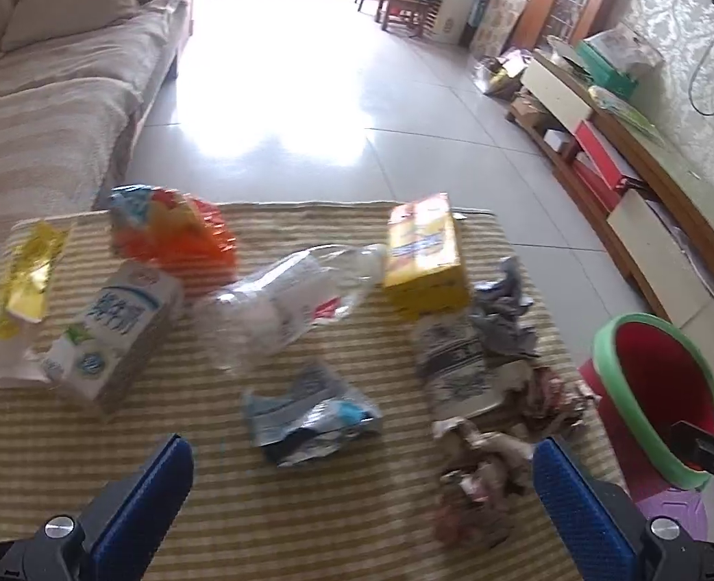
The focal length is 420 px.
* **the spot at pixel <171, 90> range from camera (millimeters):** 1458
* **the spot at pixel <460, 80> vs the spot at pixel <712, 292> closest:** spot at pixel <712, 292>
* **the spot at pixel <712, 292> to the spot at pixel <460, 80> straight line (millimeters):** 1778
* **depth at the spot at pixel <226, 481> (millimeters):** 239
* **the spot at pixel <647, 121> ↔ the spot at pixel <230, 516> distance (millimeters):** 1828
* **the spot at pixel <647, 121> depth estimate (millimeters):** 1292
